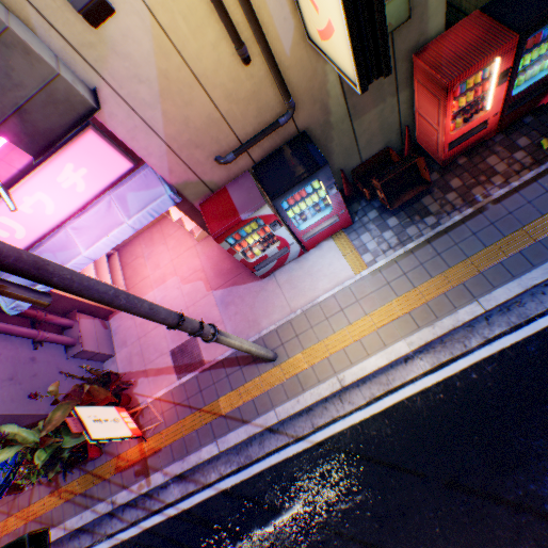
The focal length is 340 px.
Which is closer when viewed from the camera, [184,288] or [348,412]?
[348,412]

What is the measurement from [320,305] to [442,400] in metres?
2.69

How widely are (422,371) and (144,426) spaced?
19.5 ft

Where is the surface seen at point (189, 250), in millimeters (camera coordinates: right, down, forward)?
(-2192, -605, 8819)

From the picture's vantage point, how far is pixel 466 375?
5688mm

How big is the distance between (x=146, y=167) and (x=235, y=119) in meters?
1.74

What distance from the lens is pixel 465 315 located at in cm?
583

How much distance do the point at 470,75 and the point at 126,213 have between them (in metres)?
5.90

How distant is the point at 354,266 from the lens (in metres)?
6.93

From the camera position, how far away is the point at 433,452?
5482 mm

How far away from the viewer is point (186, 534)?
6.52 meters

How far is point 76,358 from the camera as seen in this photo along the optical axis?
7945 millimetres

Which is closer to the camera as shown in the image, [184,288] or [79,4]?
[79,4]

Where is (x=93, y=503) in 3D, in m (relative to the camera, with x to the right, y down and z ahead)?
(-3.93, 5.00, 7.30)

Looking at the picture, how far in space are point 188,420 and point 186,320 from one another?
153 inches

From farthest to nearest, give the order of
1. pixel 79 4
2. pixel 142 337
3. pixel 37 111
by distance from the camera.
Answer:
pixel 142 337
pixel 37 111
pixel 79 4

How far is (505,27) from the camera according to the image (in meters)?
5.14

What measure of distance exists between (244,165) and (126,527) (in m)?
7.73

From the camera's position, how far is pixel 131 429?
264 inches

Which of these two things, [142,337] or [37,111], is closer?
[37,111]

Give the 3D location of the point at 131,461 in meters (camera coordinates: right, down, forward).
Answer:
(-3.09, 4.06, 7.30)

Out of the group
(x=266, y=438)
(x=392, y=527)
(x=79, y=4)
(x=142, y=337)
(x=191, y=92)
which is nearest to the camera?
(x=79, y=4)

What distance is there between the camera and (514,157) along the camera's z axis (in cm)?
648
